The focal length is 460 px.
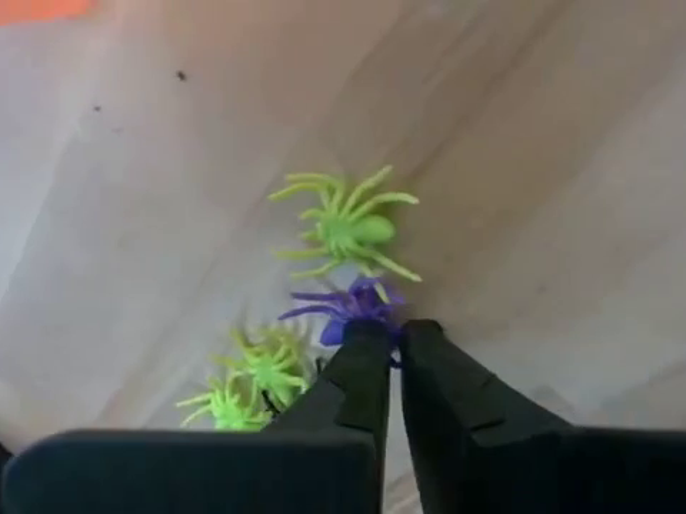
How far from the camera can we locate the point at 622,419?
0.10 m

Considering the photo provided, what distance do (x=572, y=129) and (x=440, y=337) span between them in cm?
4.4

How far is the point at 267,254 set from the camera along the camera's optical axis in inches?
4.05

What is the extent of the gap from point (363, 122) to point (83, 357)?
0.10 m

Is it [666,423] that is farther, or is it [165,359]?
[165,359]

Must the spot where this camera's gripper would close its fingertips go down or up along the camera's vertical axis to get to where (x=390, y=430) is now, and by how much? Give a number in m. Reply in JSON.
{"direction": "down", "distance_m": 0.022}

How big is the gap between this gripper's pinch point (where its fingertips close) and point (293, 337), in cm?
2.4

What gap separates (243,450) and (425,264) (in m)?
0.07

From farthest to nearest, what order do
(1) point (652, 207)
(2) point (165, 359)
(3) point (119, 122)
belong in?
(2) point (165, 359), (3) point (119, 122), (1) point (652, 207)

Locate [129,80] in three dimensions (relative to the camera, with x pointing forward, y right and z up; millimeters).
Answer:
(97, -44, 37)

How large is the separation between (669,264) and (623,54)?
0.04 metres

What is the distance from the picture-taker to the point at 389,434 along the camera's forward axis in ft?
0.37

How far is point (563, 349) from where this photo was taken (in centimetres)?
9.3

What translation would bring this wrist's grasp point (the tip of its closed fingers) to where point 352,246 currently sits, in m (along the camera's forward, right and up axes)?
(-0.014, -0.011, 0.022)

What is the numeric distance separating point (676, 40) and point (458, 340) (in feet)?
0.21

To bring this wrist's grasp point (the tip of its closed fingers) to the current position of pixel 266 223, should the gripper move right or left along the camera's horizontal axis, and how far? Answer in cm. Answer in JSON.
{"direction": "left", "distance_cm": 2.9}

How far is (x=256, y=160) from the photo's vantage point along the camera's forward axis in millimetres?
96

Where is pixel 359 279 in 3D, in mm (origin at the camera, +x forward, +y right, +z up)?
(99, 4, -5)

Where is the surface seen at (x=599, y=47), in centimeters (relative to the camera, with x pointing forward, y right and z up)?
(7.3, 4.1, 3.4)

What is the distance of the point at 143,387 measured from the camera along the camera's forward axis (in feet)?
0.42

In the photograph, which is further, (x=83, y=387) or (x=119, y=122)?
(x=83, y=387)

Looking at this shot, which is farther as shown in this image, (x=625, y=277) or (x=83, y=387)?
(x=83, y=387)

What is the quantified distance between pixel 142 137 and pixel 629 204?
97mm

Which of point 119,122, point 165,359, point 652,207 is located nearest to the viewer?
point 652,207

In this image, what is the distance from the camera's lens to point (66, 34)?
0.317ft

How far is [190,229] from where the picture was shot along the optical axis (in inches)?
4.17

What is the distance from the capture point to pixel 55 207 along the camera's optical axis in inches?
4.49
